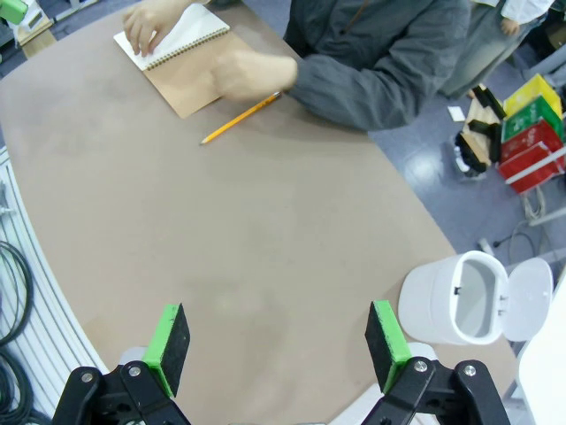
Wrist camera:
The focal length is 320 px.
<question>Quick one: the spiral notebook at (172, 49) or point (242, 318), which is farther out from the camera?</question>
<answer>spiral notebook at (172, 49)</answer>
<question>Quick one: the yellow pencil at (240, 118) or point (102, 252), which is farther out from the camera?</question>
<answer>yellow pencil at (240, 118)</answer>
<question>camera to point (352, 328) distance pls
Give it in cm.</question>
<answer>47.7</answer>
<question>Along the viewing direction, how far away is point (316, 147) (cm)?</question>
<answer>55.3</answer>
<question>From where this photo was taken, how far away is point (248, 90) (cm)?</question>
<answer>46.8</answer>
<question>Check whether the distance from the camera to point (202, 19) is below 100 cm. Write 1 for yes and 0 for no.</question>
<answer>1</answer>
